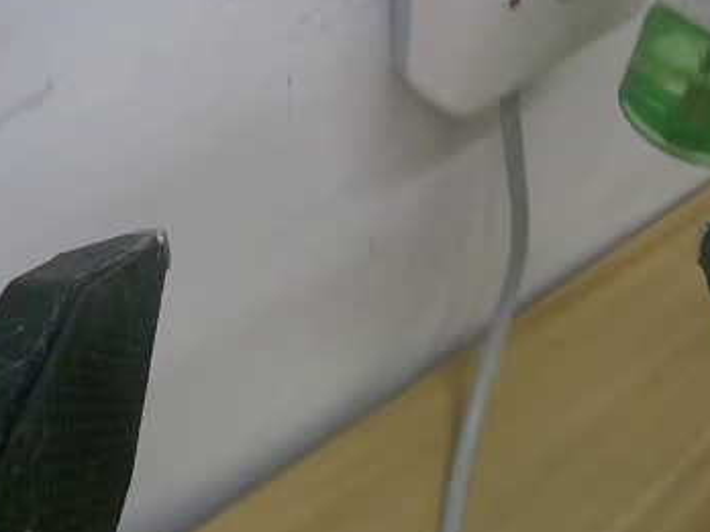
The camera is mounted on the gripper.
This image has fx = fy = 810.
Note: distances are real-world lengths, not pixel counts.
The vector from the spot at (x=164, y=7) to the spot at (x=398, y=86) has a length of 8.1 cm.
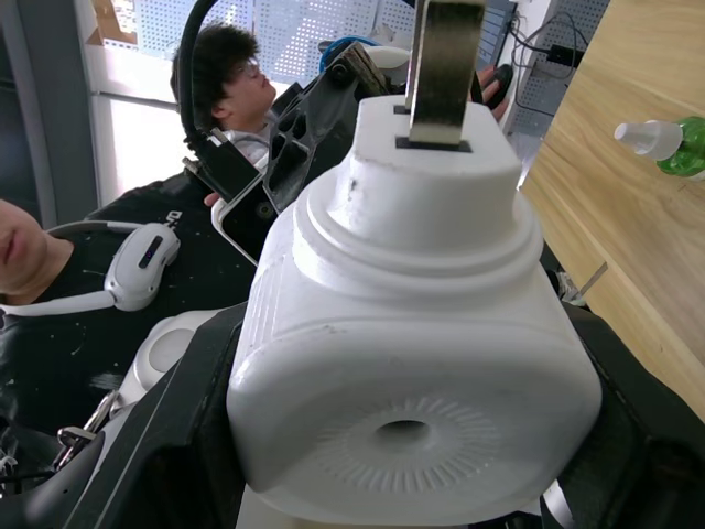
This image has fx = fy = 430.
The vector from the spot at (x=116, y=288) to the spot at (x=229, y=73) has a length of 53.5 cm.
